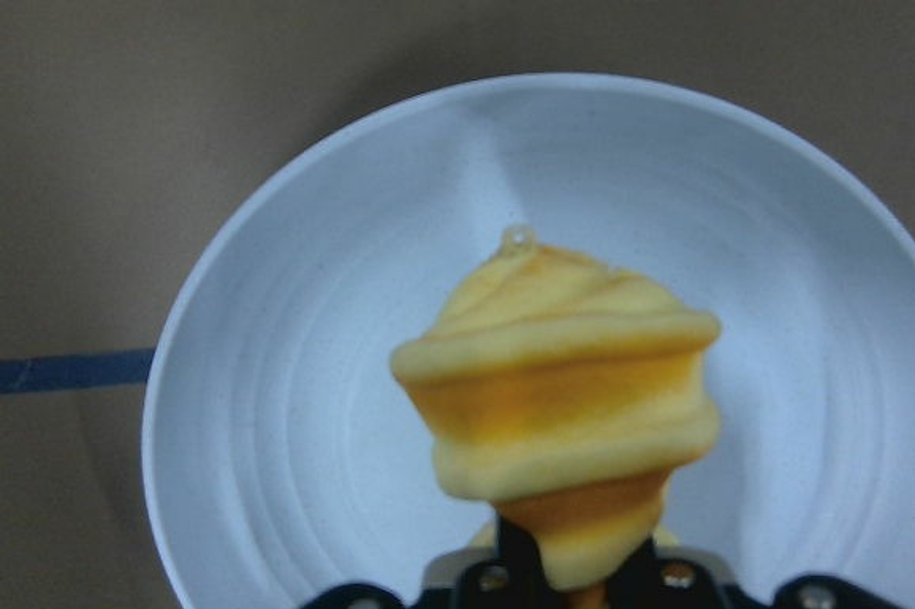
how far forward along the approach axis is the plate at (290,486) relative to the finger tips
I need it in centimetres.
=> 3.6 centimetres
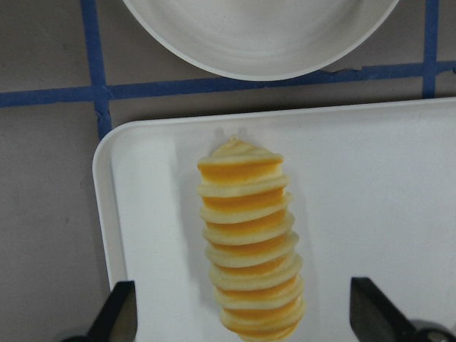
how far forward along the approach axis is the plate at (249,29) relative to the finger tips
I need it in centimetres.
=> 9.2 centimetres
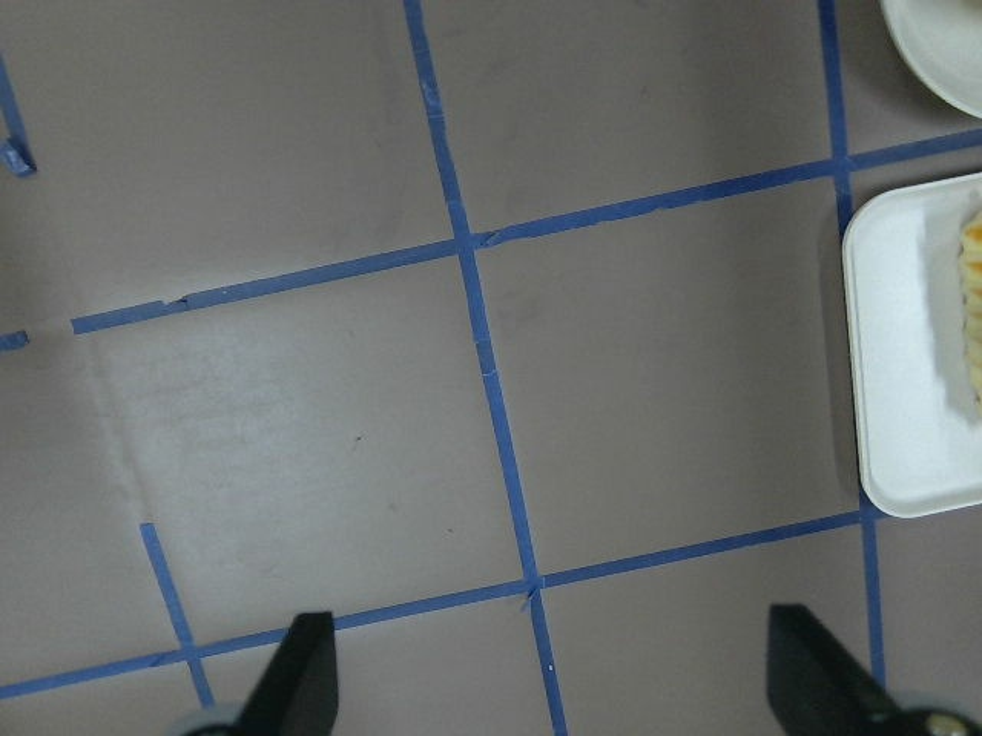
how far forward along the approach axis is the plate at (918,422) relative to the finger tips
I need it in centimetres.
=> 32.2 centimetres
